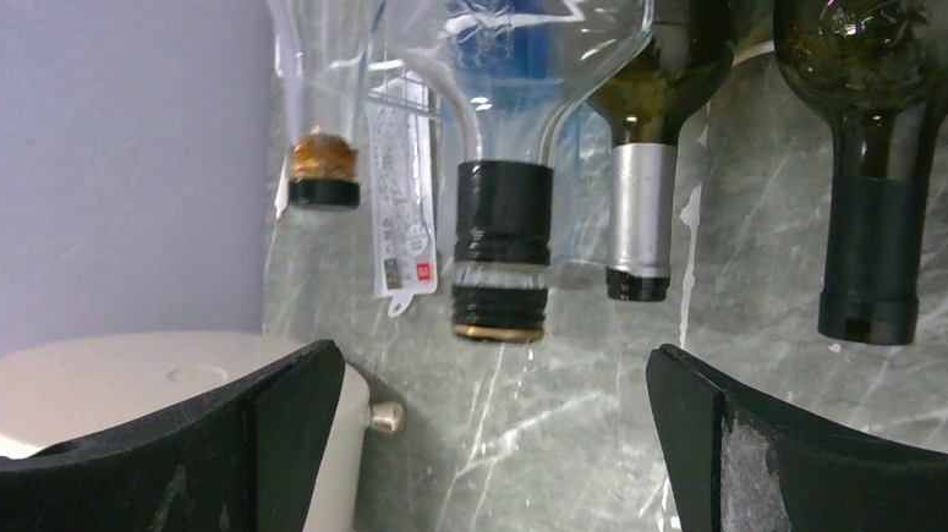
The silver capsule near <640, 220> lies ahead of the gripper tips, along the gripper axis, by 9.1 cm.
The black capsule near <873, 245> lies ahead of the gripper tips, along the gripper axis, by 4.4 cm.
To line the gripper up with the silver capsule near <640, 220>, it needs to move 6.0 cm to the right.
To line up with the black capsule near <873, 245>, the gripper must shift right.
